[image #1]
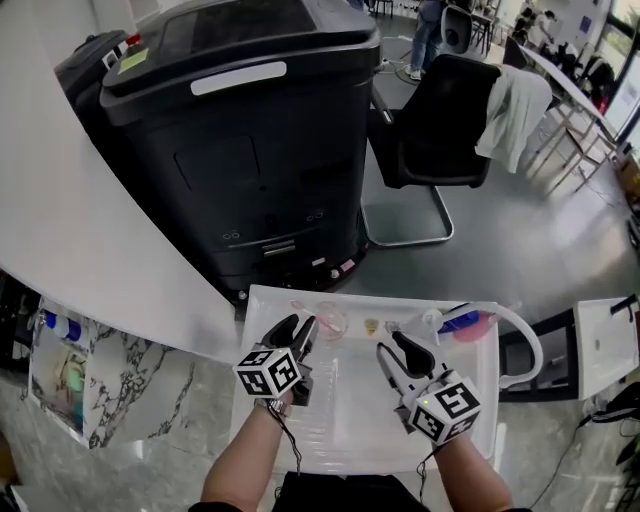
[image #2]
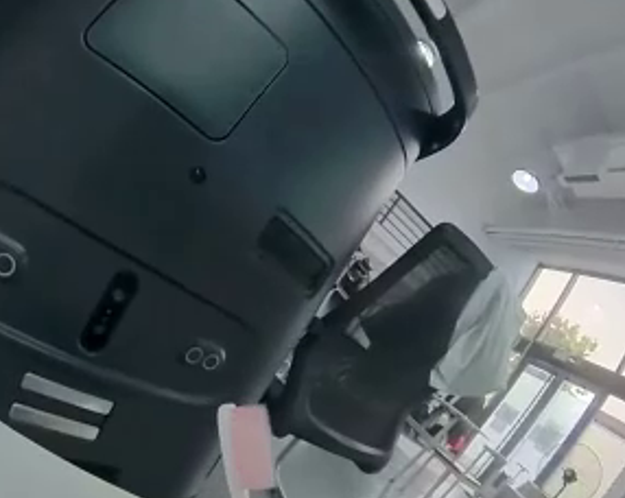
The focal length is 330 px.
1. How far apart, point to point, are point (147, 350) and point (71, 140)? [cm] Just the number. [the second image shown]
21.0
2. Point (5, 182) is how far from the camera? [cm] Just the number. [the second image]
21.5
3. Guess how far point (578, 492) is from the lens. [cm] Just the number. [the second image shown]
282.0
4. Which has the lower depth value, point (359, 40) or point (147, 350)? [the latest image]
point (147, 350)
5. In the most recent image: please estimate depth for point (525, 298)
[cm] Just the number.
577.8
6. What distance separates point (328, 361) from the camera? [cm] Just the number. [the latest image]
70.5
